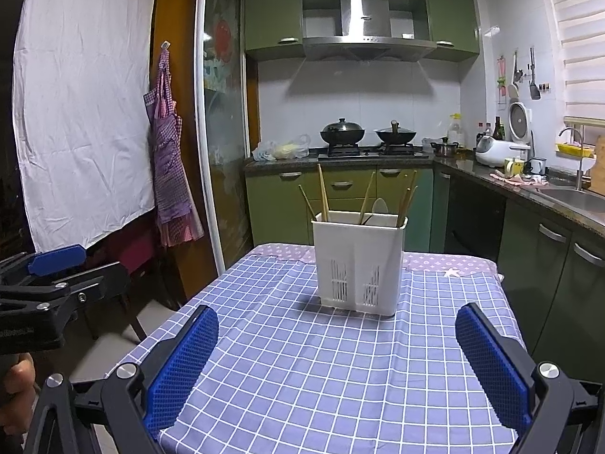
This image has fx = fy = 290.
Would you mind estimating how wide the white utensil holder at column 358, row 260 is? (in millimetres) 139 mm
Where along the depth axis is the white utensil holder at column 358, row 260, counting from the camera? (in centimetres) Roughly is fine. 45 cm
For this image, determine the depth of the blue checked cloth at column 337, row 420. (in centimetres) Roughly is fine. 28 cm
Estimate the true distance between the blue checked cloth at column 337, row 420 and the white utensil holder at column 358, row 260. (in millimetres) 239 mm
